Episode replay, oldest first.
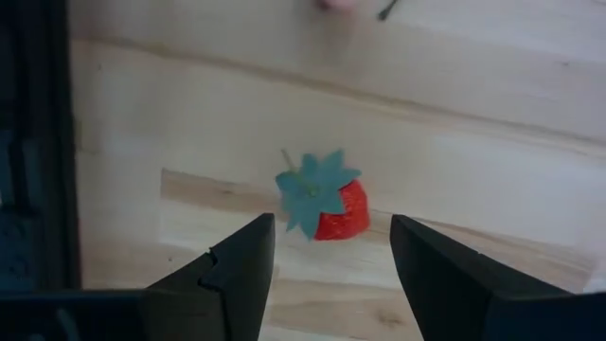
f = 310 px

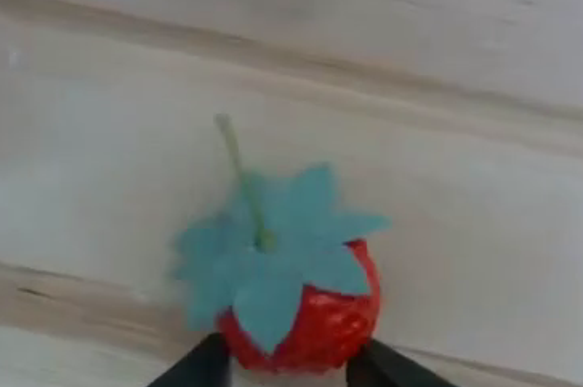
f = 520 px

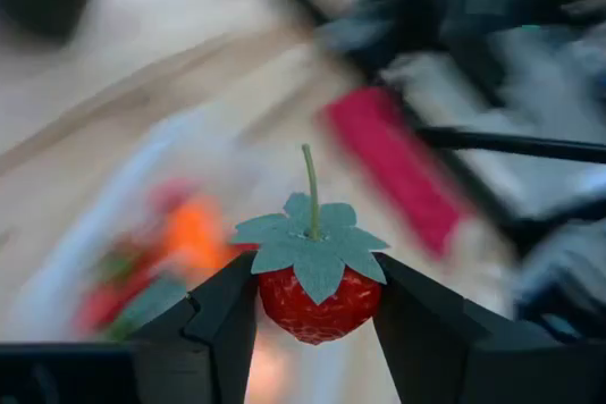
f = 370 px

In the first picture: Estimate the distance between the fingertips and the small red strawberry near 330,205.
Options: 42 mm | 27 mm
42 mm
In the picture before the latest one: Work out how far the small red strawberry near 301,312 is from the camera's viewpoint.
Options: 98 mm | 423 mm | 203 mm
98 mm
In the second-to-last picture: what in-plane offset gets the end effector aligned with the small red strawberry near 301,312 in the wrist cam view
Right: 1 mm, then up: 14 mm.
